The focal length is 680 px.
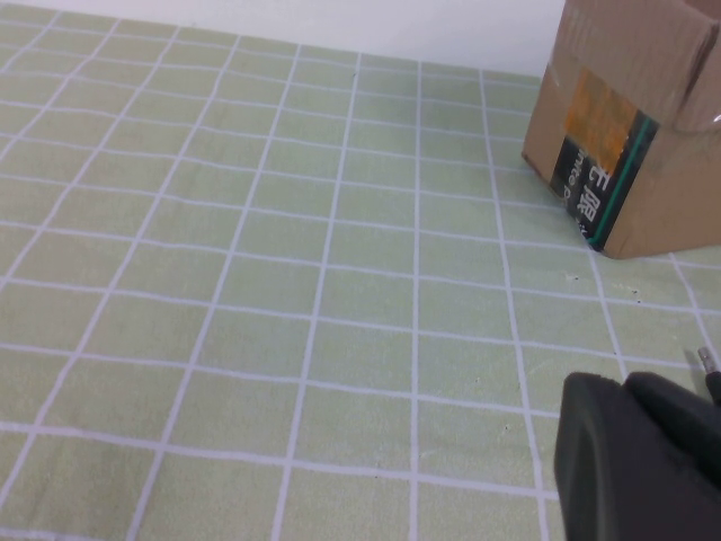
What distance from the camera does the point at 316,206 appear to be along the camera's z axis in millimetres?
387

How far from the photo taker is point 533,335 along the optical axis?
327mm

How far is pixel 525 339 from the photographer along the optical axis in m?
0.32

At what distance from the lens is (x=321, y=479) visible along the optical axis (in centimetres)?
25.7

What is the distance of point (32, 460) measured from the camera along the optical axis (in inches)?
9.84

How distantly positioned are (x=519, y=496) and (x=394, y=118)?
290 millimetres

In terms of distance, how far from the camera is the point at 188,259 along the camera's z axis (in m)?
0.34

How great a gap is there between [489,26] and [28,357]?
406 millimetres

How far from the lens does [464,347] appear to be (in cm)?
31.6

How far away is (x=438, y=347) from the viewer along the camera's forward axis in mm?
315

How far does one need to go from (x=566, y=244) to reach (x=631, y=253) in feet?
0.11

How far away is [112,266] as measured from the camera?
0.33 m

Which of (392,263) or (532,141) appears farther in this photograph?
(532,141)

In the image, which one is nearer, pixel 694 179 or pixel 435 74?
pixel 694 179

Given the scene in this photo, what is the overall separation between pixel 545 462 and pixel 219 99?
32.2cm

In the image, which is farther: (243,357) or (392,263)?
(392,263)

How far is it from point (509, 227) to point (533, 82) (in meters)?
0.20

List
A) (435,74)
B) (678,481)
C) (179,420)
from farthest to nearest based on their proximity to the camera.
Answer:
(435,74) → (179,420) → (678,481)

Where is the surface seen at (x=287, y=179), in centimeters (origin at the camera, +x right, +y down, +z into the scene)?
(-4.1, -6.3, 40.4)

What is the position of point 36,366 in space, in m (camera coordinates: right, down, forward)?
(-0.131, 0.033, 0.282)

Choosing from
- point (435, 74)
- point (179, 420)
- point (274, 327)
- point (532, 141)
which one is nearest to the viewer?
point (179, 420)

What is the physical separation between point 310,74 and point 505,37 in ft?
0.51

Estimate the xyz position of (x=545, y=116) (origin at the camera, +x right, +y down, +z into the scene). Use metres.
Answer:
(0.109, -0.098, 0.396)
